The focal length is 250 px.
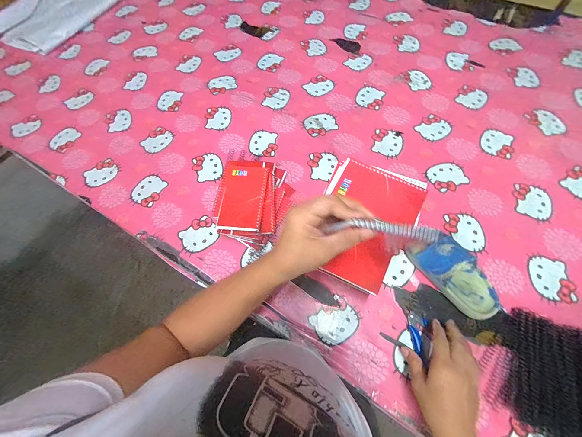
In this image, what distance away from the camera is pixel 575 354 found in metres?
0.366

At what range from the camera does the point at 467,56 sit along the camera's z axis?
2.285ft

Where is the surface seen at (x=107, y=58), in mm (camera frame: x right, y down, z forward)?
(-574, -501, 772)

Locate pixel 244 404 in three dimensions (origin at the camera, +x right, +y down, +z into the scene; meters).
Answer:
(-0.036, 0.144, 0.191)

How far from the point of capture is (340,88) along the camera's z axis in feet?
2.226

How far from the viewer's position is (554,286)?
0.443 metres

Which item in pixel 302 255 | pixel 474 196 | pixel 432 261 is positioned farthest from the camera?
pixel 474 196

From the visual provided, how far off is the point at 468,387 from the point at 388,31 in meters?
0.923

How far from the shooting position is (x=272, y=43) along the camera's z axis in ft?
2.566

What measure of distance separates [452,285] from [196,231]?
1.641 feet

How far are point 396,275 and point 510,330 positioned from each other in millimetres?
191

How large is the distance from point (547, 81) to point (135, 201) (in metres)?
1.078

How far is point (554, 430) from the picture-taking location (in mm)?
346

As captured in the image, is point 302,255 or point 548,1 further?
point 548,1

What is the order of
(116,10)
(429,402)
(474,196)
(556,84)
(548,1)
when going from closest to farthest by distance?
(429,402) → (474,196) → (556,84) → (116,10) → (548,1)

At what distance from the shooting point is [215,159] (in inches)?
23.65

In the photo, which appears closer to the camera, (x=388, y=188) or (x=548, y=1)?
(x=388, y=188)

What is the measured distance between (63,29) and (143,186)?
77.5 cm

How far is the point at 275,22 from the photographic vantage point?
32.50 inches

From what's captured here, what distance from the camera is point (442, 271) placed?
1.367 ft

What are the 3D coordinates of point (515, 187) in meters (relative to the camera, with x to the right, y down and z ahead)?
(0.481, -0.066, 0.528)

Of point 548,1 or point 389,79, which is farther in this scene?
point 548,1

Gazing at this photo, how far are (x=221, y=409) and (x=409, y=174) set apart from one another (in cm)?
54.6
